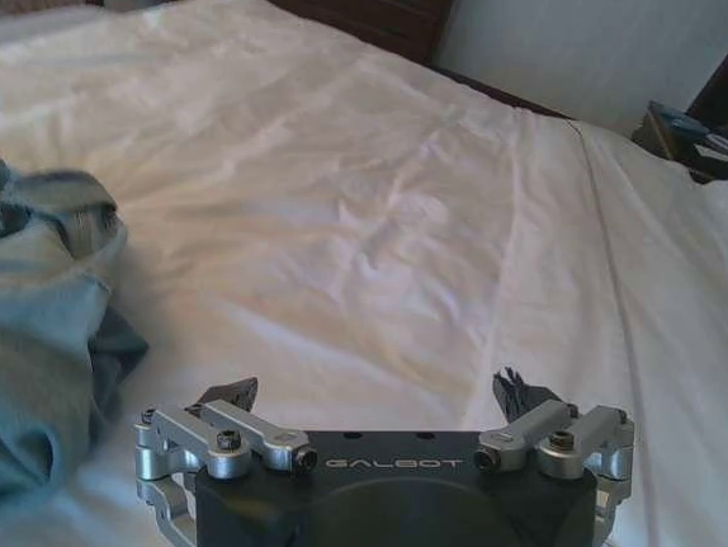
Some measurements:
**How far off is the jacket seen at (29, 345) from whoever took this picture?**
40.1 cm.

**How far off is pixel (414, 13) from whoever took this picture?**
279.6 cm.

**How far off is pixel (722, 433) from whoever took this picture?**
58.4 cm.

